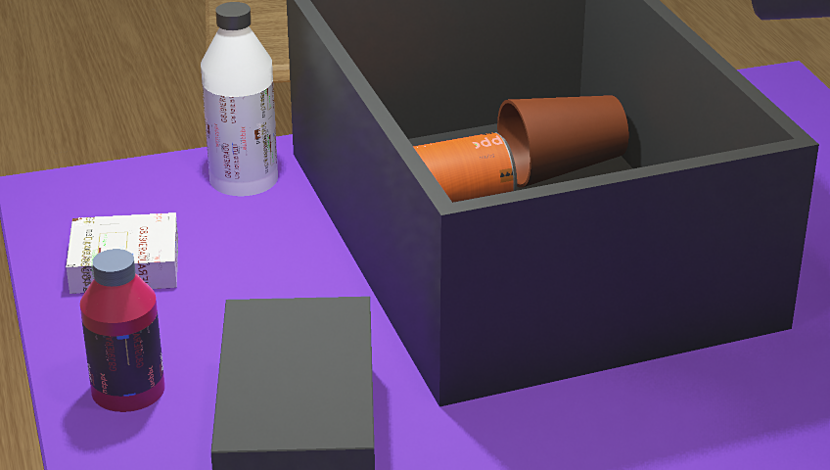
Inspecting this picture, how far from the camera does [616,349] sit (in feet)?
4.261

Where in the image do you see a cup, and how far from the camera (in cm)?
(562,134), 149.1 cm

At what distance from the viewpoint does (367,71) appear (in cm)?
155.1

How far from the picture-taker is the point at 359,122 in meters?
1.339

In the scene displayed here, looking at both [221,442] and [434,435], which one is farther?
[434,435]

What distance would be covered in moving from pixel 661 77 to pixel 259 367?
0.480 m

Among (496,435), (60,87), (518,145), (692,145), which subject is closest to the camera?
(496,435)

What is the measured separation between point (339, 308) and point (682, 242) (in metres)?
0.262

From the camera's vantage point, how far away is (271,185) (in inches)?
60.41

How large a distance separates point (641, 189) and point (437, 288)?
16.5cm

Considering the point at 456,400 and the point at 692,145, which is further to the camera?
the point at 692,145

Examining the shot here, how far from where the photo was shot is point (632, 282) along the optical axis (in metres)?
1.269

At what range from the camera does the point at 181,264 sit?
1.430m

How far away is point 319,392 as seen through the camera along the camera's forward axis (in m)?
1.172

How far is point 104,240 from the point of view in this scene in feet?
4.628

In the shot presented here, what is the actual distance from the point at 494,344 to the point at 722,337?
0.651 ft

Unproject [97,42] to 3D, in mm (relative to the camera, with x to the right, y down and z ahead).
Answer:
(-675, -409, 3593)

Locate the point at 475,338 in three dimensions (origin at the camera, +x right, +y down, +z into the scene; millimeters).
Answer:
(44, 76, 1245)
